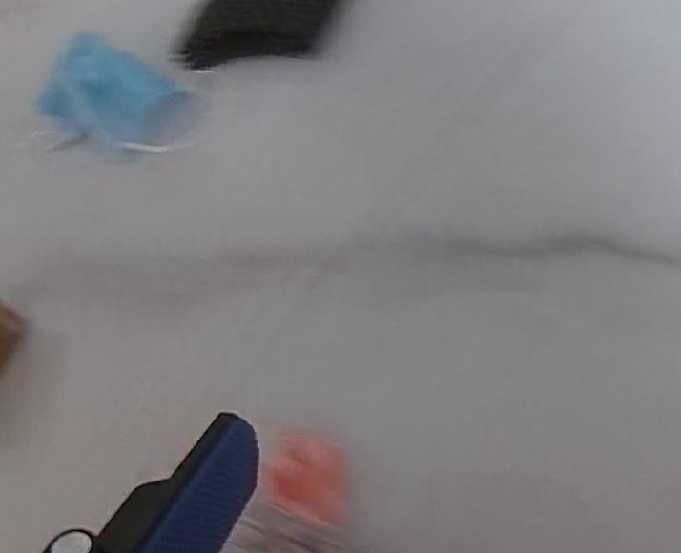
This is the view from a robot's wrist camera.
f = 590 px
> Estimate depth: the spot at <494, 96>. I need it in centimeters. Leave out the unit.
32.7
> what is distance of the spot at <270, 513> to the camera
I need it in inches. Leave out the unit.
9.3
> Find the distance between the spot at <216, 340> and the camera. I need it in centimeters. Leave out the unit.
31.3
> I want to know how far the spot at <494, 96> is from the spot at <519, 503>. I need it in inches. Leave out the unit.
9.0
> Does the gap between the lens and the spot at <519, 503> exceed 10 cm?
yes
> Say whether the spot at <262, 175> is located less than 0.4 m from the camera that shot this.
yes
